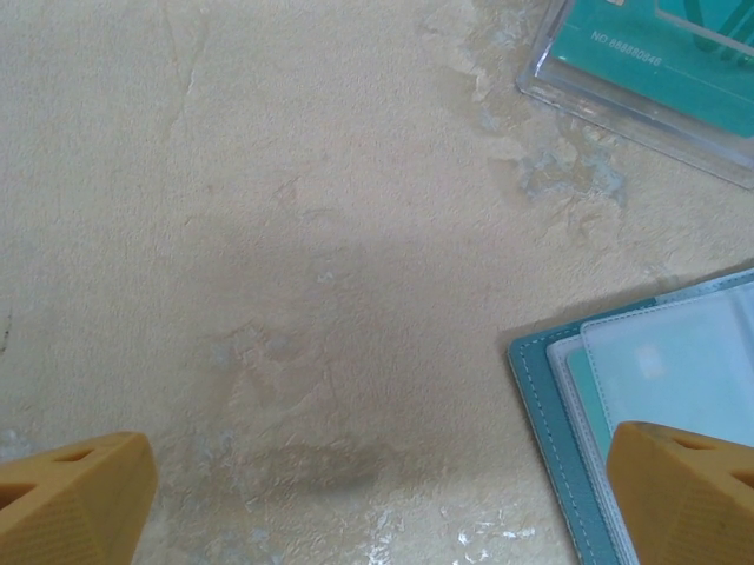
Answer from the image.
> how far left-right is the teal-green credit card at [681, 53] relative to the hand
Estimate: 11.1 centimetres right.
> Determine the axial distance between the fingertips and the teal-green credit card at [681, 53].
11.7 centimetres along the approach axis.
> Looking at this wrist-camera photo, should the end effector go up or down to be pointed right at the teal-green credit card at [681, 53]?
The answer is up.
